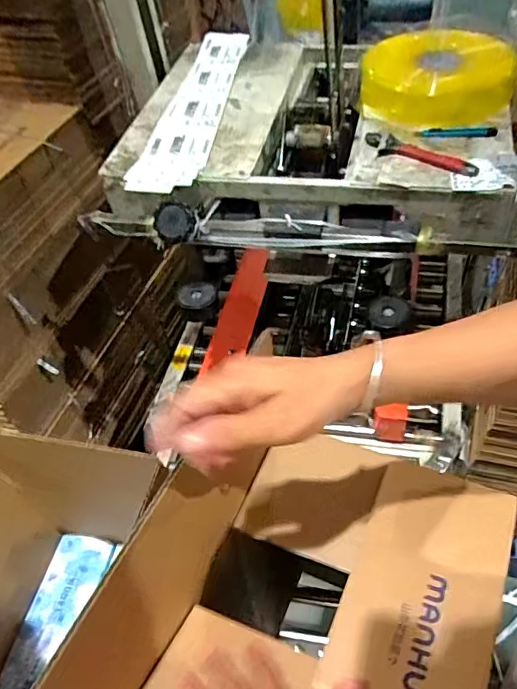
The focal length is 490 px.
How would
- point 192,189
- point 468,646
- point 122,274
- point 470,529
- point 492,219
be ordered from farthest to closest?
point 122,274, point 192,189, point 492,219, point 470,529, point 468,646

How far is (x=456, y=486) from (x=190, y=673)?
0.302 metres

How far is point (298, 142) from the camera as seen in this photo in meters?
0.943

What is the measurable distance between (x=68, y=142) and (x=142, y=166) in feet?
1.316

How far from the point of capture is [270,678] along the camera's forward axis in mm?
340

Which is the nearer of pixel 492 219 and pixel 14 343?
pixel 492 219

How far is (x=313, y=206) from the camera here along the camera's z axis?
86.3cm

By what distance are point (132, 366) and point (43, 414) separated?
0.332 metres

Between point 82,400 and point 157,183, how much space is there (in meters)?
0.658

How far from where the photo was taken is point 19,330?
3.658 feet

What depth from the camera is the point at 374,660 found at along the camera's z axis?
349 mm

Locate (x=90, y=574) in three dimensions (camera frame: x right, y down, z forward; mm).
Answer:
(-252, 351, 712)

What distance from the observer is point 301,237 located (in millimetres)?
833

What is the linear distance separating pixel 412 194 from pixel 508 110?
32.3cm

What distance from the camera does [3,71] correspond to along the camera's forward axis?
49.62 inches

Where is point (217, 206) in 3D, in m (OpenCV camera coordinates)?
(-0.059, -0.213, 0.906)

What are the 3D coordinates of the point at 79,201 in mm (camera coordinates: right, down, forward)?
(-385, -290, 1242)

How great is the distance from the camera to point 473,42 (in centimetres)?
98.9

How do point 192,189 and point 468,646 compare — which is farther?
point 192,189

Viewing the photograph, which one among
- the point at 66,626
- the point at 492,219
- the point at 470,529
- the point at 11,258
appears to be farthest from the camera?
the point at 11,258

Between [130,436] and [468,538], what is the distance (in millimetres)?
1338

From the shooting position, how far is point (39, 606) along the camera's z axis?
27.52 inches
